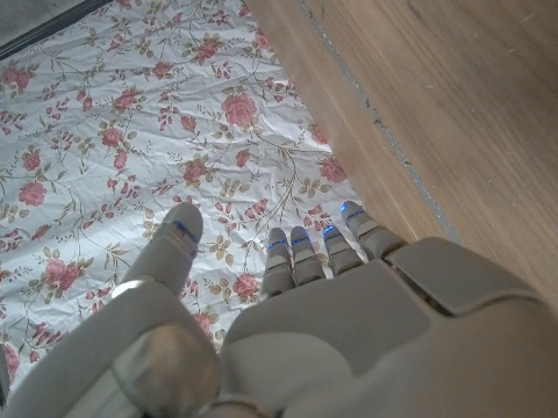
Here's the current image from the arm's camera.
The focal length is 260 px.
Identify whichever of the spot at pixel [486, 101] and the spot at pixel [343, 42] lies farther from the camera. Tell me briefly.
=> I think the spot at pixel [343, 42].
Estimate depth: the spot at pixel [524, 250]. Tell me briefly.
=> About 0.180 metres.
Say how much deeper the spot at pixel [114, 77] sits than the spot at pixel [104, 259]. Tell me briefly.
=> Estimated 0.119 metres.
The spot at pixel [24, 199] — depth? Tell me briefly.
=> It's 0.697 metres away.
Tell me the distance from the camera to the spot at pixel [234, 192]. Tell me briefly.
=> It's 0.590 metres away.
Give the 3D distance separating the spot at pixel [234, 192] and the spot at pixel [486, 101]. Tell me briefly.
=> Roughly 0.491 metres in a straight line.
